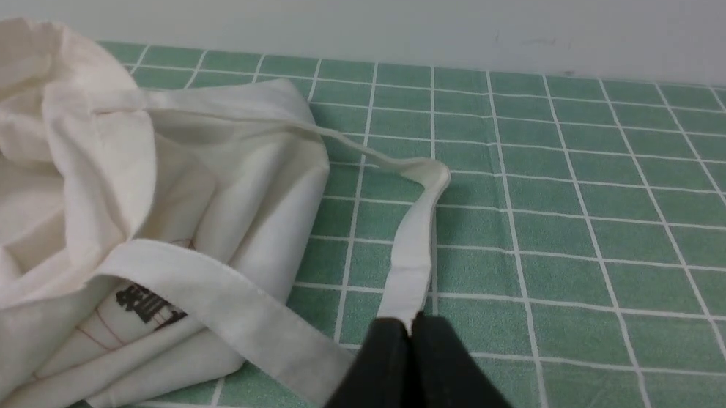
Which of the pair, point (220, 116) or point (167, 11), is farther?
point (167, 11)

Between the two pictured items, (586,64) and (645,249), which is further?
(586,64)

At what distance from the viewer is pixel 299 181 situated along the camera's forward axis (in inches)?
15.17

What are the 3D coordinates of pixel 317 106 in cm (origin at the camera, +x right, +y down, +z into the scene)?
(-3.3, -7.1, 48.1)

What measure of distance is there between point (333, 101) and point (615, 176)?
20.4cm

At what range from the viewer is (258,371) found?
30.1cm

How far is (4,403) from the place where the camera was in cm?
26.6

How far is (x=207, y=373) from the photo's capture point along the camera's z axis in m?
0.290

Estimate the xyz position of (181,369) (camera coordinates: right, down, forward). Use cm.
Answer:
(-7.7, 7.0, 28.6)

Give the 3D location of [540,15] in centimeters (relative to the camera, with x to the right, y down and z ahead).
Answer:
(13.6, -14.5, 50.7)

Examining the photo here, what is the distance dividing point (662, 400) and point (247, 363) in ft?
0.626

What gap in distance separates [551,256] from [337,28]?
25.5 cm

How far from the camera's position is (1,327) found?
24.6cm

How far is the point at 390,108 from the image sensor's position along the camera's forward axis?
48.7 cm

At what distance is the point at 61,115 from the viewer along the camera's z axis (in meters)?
0.352

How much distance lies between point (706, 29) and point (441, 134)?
0.764ft

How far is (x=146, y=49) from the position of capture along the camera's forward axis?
521mm

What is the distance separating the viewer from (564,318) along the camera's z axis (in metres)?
0.340

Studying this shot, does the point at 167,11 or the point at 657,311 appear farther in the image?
the point at 167,11

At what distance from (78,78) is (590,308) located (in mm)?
306

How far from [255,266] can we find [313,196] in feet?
0.229

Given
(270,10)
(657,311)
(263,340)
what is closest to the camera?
(263,340)

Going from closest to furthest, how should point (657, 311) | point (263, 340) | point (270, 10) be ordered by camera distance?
point (263, 340) → point (657, 311) → point (270, 10)
